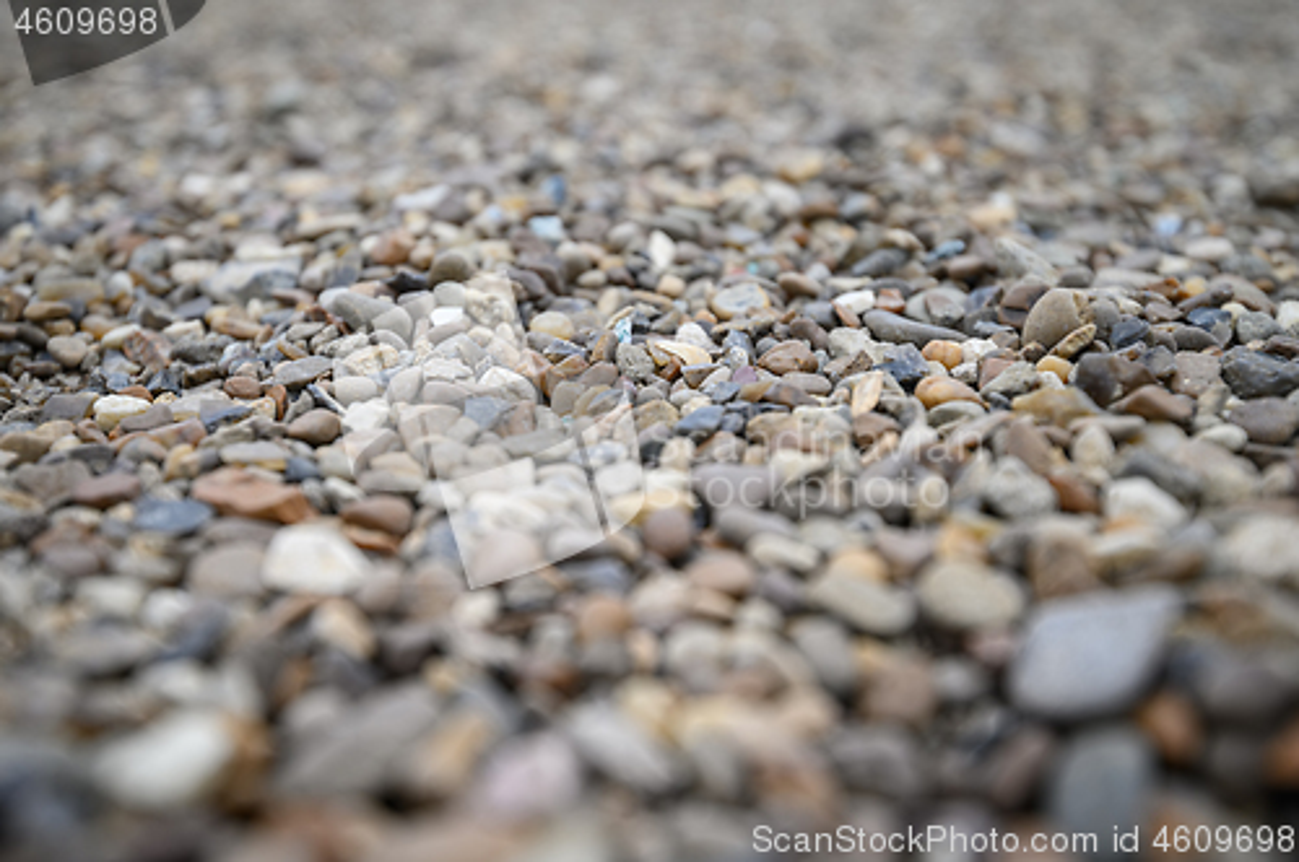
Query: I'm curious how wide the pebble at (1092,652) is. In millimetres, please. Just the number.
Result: 27
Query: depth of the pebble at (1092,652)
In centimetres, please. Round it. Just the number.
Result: 25
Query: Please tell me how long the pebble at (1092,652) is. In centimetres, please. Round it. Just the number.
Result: 4
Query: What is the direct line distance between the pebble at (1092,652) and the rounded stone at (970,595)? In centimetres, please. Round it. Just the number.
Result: 3
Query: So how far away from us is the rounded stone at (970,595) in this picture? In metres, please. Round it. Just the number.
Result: 0.27
